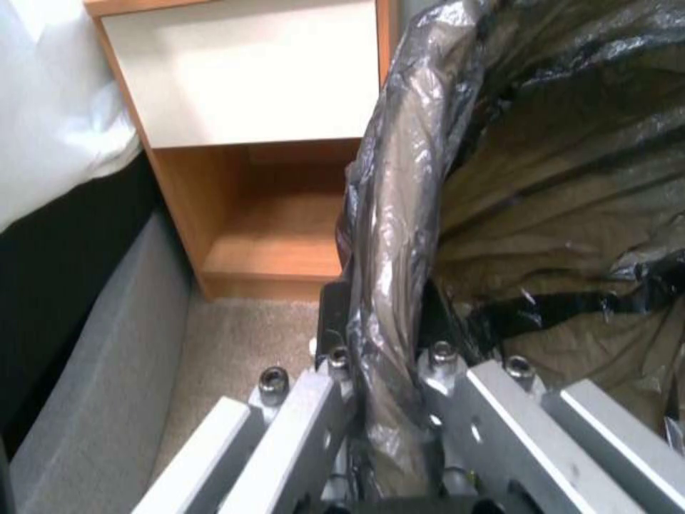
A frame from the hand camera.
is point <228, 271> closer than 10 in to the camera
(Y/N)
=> N
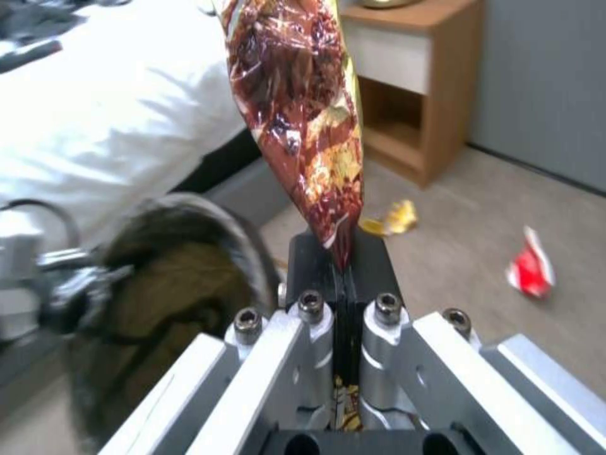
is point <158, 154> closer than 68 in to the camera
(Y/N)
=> Y
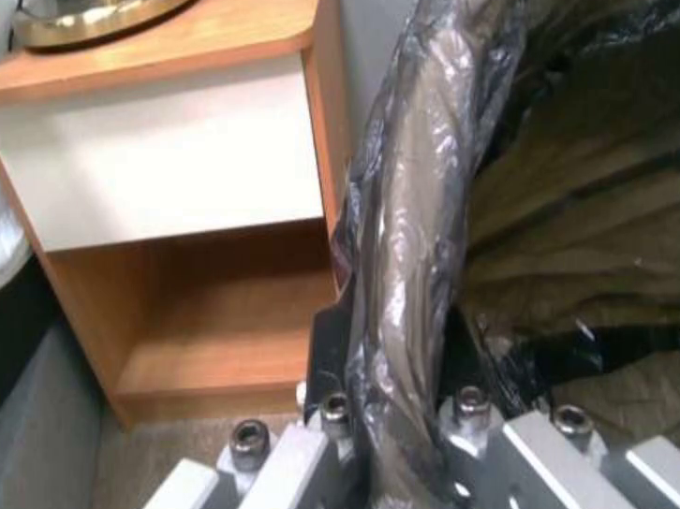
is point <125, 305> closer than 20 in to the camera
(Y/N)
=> N
